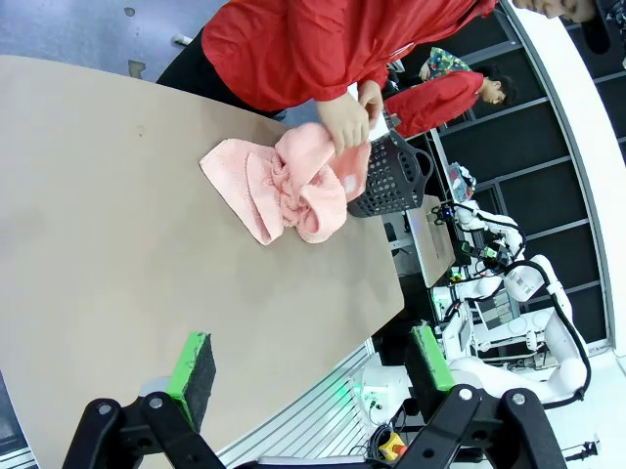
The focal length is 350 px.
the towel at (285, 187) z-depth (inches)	29.4
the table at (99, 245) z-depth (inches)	15.4
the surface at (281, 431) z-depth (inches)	29.8
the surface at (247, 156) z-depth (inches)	27.6
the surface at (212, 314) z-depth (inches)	20.6
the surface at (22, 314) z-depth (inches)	11.2
